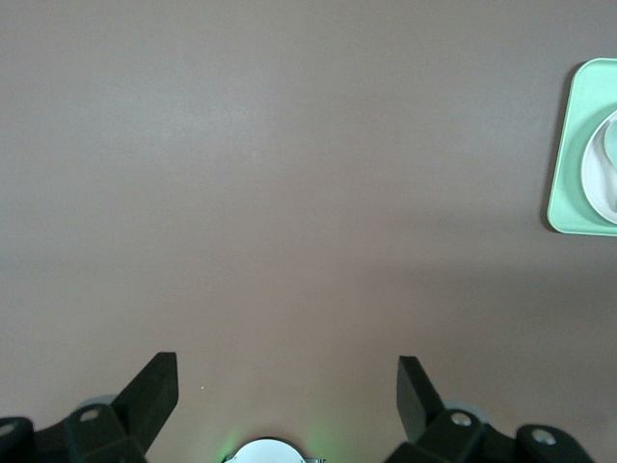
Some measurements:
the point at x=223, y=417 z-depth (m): 0.69
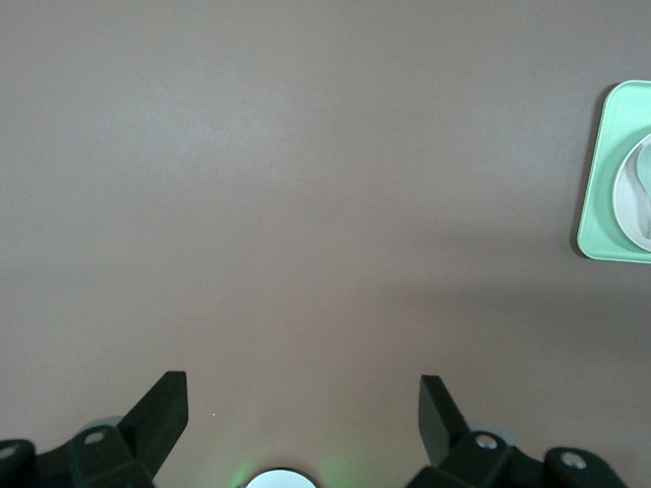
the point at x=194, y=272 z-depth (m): 0.64
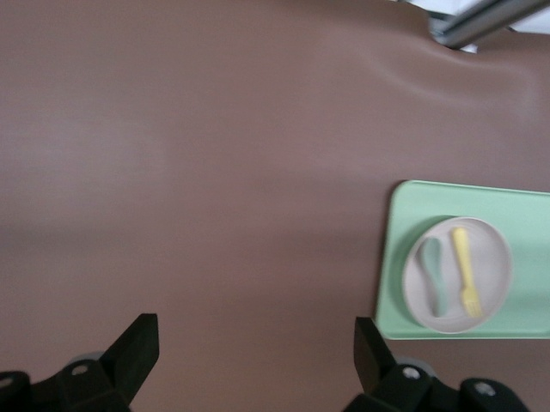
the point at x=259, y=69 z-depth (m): 0.47
